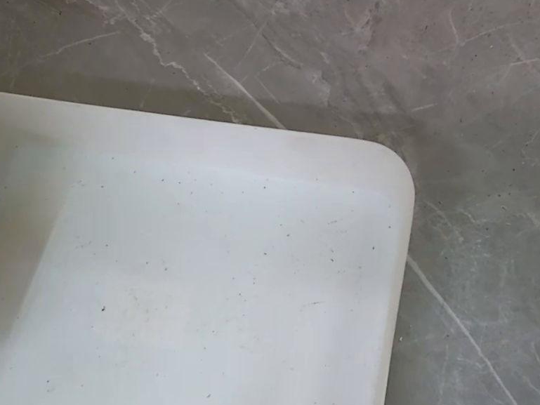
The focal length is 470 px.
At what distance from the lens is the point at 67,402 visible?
271mm

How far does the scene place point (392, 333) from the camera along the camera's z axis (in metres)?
0.232

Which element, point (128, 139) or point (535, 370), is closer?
point (535, 370)

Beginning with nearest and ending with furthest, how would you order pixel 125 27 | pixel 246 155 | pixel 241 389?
pixel 241 389, pixel 246 155, pixel 125 27

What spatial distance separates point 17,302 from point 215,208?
0.385ft

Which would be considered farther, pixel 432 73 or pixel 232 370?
pixel 432 73

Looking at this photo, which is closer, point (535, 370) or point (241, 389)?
point (535, 370)

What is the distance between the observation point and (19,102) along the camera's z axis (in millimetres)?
300

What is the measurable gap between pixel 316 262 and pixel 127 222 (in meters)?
0.114

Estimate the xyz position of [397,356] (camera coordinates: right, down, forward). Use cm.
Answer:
(6.6, 7.4, 23.4)

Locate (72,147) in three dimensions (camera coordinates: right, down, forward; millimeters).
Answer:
(-116, -31, 323)

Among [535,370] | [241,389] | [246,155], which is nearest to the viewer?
[535,370]

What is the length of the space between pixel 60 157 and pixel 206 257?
0.379 feet

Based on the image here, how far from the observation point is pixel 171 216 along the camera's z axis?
11.48 inches

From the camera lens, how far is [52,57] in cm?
35.6

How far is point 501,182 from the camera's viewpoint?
0.249 meters

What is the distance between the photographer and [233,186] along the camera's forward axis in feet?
0.947

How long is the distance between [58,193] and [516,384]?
0.278 m

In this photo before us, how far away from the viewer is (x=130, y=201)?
30.1 cm

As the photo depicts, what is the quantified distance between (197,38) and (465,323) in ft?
0.789

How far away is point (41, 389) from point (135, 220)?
0.094 m

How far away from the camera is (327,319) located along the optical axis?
24.9 cm

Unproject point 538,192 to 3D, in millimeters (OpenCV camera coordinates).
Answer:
(151, -5, 241)
